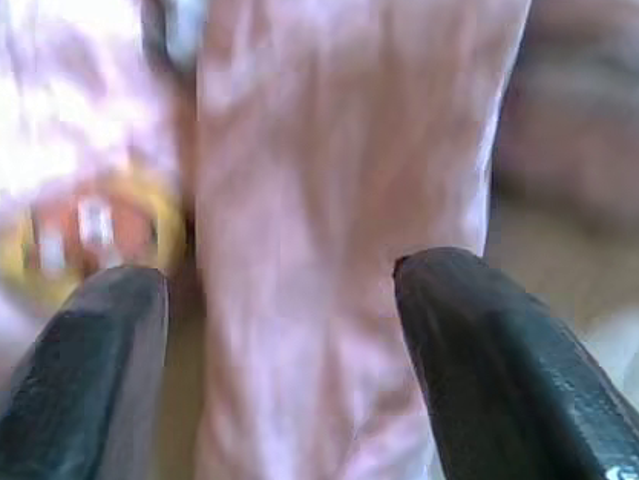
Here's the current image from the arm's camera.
Q: From this vantage point, how far off is the spot at column 199, row 82? Give it in mm.
A: 258
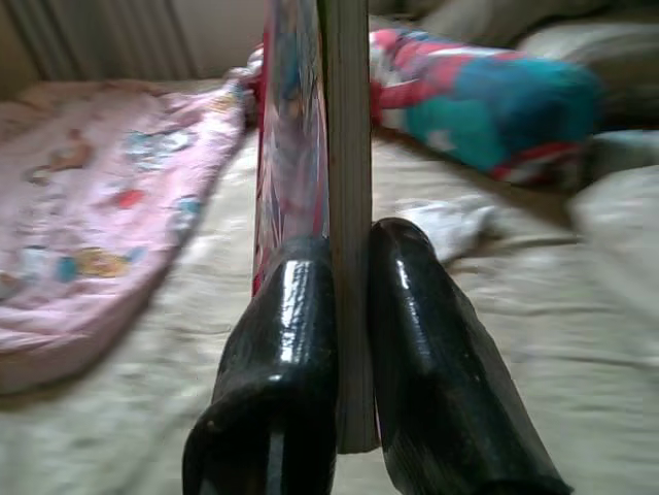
Q: From this vantage point, how far off is the spot at column 186, row 109? Give it in mm.
A: 1155
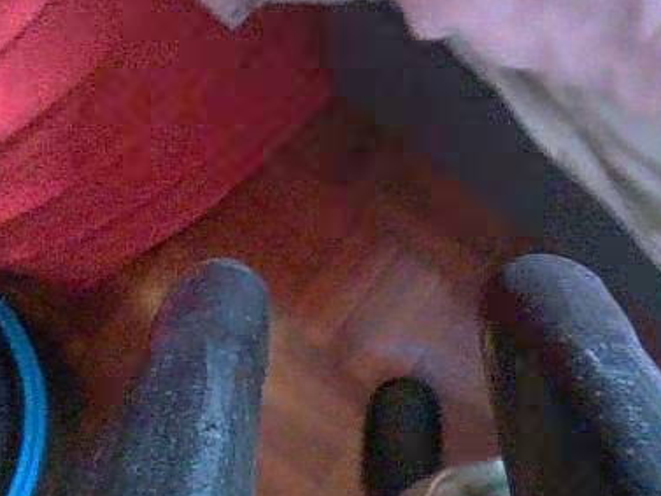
Q: From this vantage point, how far off is the spot at column 249, row 255? Give it in mm.
A: 672
